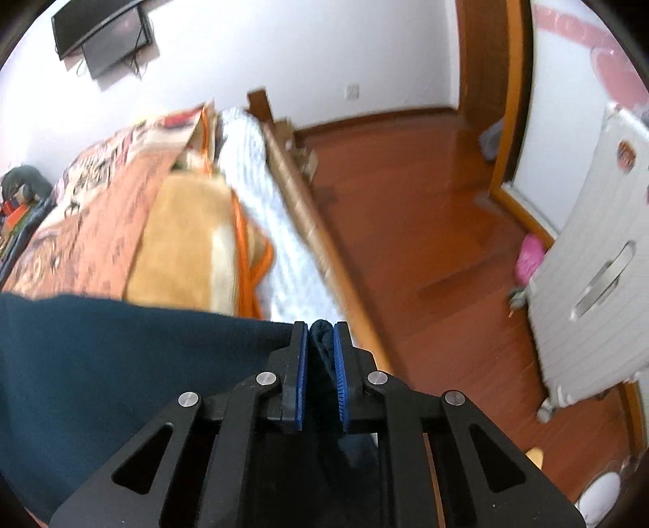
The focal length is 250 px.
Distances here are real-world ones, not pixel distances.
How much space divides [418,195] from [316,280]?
84.0 cm

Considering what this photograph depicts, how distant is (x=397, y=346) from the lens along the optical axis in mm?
598

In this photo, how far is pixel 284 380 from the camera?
0.073m

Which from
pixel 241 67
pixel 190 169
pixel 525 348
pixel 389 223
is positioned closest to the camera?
pixel 190 169

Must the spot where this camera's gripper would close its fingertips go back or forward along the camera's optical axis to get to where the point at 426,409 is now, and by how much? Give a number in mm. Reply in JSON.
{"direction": "back", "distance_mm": 68}

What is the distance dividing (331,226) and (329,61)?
1089 millimetres

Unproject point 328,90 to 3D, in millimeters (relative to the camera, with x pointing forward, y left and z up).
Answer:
(1250, -72, 1098)

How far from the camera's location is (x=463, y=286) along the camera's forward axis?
0.655m

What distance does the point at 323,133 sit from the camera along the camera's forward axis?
1450mm

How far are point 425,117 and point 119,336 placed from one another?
196.5cm

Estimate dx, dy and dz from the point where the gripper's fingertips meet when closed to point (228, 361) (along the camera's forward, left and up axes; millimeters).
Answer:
(-1, 51, -16)

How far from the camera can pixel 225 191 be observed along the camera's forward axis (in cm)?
26.1

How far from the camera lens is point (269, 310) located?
218 millimetres

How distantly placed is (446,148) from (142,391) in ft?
5.001

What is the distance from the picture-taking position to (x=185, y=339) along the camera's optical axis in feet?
0.407

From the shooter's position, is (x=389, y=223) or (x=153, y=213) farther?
(x=389, y=223)

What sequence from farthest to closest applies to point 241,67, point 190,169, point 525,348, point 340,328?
point 241,67 → point 525,348 → point 190,169 → point 340,328

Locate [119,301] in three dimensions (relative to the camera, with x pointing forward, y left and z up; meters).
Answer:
(0.122, 0.126, -0.021)

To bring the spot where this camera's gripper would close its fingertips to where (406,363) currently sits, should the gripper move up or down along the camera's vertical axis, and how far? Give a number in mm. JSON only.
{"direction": "down", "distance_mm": 197}

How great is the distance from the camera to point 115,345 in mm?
102

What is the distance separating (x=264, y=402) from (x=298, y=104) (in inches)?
62.97

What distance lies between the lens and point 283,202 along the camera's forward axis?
416 mm

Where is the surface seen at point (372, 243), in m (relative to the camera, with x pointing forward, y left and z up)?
(0.822, -0.184, 0.086)

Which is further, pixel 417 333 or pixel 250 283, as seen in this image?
pixel 417 333

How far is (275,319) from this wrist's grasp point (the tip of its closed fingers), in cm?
9.4

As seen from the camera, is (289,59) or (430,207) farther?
(289,59)

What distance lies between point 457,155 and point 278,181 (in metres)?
1.126
